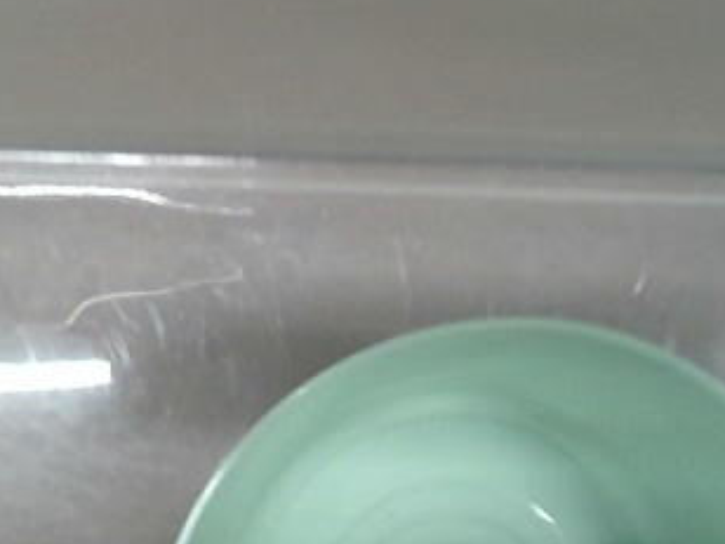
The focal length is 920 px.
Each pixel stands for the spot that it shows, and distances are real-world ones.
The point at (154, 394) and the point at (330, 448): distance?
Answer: 4.1 centimetres.
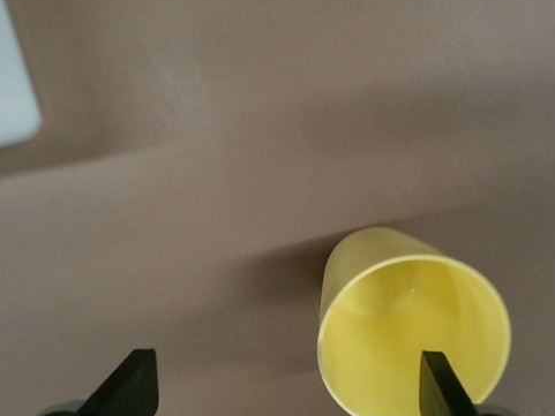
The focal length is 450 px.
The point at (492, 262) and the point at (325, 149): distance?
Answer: 11.6 centimetres.
